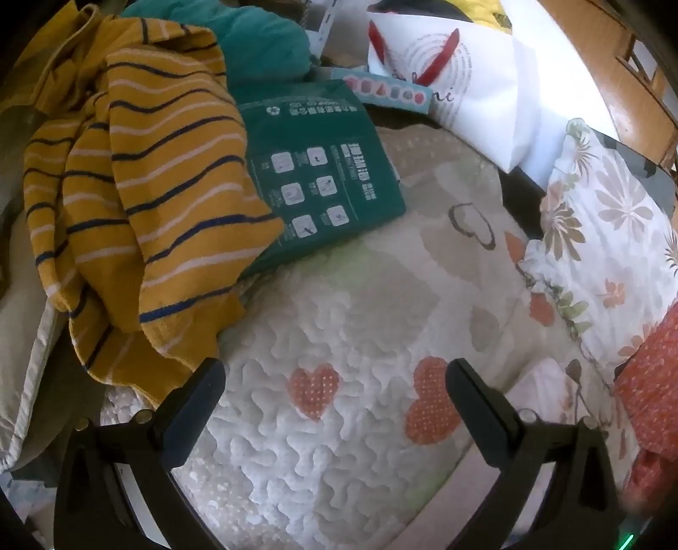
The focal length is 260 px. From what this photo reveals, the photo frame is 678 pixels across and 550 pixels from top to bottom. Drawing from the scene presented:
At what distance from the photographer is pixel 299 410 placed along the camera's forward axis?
186mm

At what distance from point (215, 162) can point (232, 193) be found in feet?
0.091

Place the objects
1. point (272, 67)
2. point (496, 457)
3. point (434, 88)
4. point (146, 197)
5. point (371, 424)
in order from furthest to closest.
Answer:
point (434, 88)
point (272, 67)
point (371, 424)
point (146, 197)
point (496, 457)

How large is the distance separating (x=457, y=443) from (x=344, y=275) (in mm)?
209

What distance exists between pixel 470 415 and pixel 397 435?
0.147m

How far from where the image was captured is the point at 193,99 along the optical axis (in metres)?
0.136

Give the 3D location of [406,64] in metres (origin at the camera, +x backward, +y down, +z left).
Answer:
(-0.351, -0.416, -0.134)

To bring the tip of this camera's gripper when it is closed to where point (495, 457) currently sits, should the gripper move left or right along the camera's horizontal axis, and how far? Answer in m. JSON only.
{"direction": "right", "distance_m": 0.051}

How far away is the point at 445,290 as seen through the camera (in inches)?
11.85

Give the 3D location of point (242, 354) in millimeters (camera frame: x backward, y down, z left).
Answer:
(-194, 57, 74)

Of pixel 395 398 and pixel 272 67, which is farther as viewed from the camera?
pixel 272 67

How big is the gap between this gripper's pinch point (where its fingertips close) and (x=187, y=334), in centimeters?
8.9

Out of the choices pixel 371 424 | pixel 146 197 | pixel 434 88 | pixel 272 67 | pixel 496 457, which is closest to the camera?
pixel 496 457

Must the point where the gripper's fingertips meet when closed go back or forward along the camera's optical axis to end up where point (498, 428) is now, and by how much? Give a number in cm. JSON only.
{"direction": "back", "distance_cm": 7.0}

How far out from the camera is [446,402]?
0.227 metres

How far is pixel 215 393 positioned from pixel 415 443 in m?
0.188

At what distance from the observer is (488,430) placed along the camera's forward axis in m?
0.065

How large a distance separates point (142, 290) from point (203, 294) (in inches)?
1.60

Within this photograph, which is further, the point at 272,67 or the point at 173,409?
the point at 272,67

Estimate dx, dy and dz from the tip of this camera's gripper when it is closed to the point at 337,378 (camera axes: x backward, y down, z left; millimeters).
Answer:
(-77, 45, -2)

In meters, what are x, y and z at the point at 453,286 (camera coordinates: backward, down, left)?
(-0.310, 0.003, -0.151)

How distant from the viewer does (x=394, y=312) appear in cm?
26.0

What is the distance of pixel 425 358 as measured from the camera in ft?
0.807

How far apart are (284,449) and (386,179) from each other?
30.5 centimetres

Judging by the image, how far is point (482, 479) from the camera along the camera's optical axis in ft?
0.607

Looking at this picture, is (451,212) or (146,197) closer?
(146,197)

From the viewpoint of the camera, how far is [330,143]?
256mm
